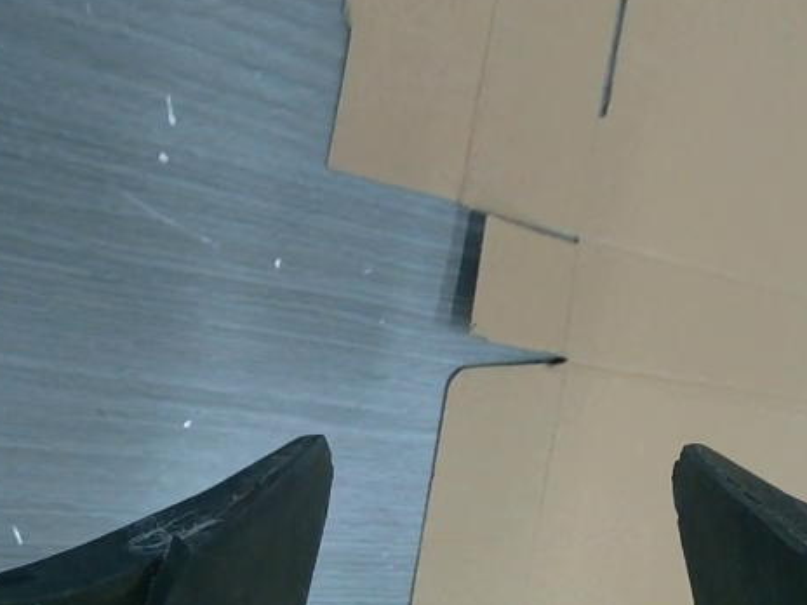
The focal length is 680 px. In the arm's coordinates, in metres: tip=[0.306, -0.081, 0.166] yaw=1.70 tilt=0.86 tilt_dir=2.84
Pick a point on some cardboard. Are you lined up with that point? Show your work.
Cardboard: pixel (750, 164)
Where the gripper would land if lowered straight down: (334, 367)
Gap right in the image ≈ 0.229 m
Gap up in the image ≈ 0.104 m
Image right, in the arm's axes = (cos(yaw), sin(yaw)) = (cos(1.70), sin(1.70)) = (-0.129, 0.992)
Image up, in the arm's axes = (-sin(yaw), cos(yaw)) = (-0.992, -0.129)
Move = gap right × image right + gap up × image up = 0.229 × (-0.129, 0.992) + 0.104 × (-0.992, -0.129) = (-0.133, 0.214) m
Target = tip + move = (0.306, -0.081) + (-0.133, 0.214) = (0.173, 0.133) m
Distance to move = √((-0.133)² + 0.214²) = 0.252 m
Lined up (within 0.02 m)? 0.252 ≥ 0.02, so no
